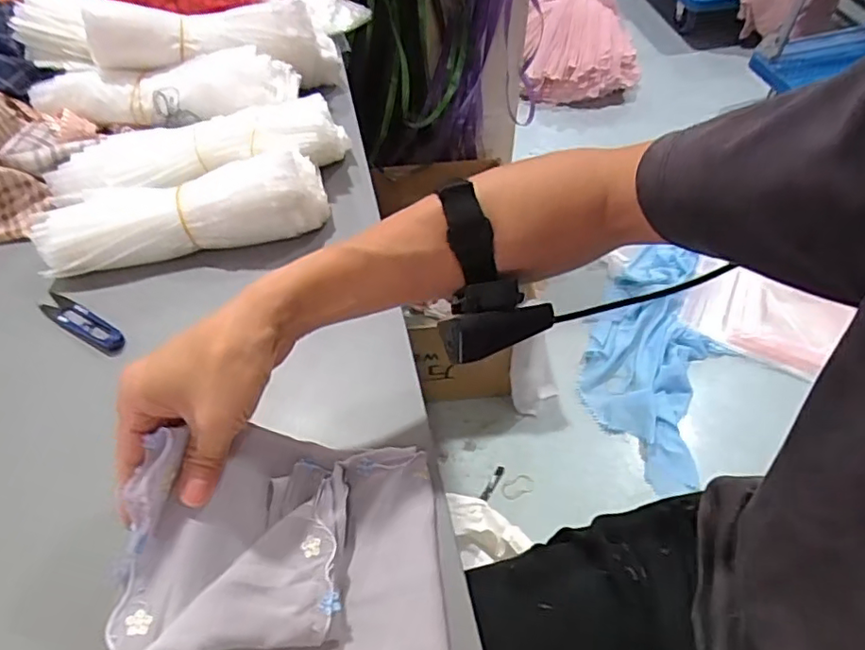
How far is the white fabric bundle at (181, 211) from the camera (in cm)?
53.7
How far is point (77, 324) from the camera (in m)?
0.50
